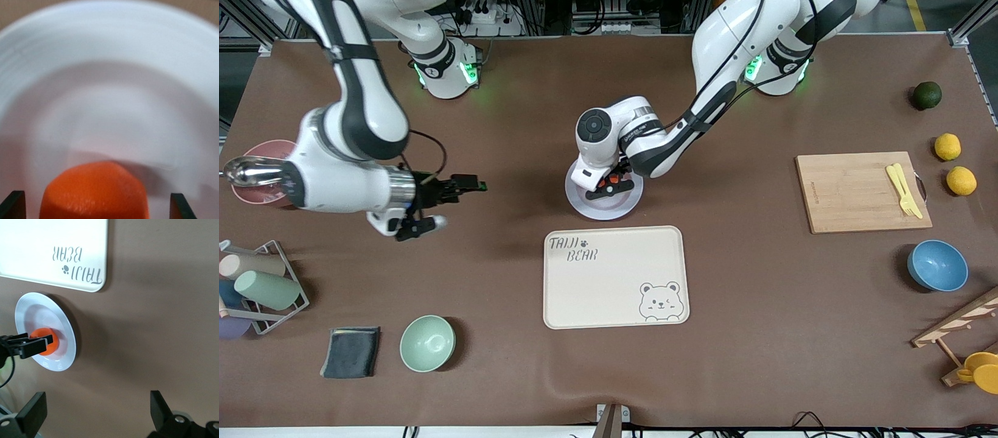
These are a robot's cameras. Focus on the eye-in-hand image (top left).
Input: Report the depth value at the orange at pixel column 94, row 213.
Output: About 5 inches
